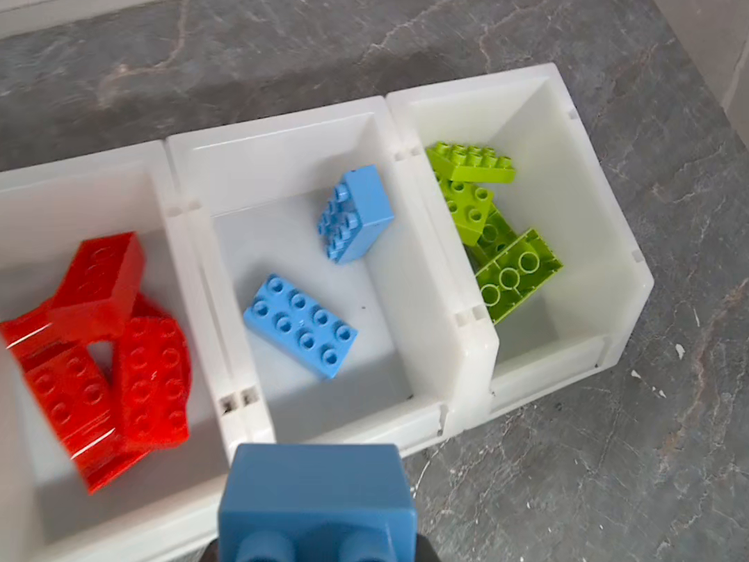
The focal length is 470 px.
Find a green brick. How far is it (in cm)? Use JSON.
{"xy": [513, 275], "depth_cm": 30.4}
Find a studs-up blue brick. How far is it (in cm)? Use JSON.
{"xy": [318, 524], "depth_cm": 7.2}
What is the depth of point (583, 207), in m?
0.289
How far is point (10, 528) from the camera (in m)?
0.208
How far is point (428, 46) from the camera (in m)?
0.376
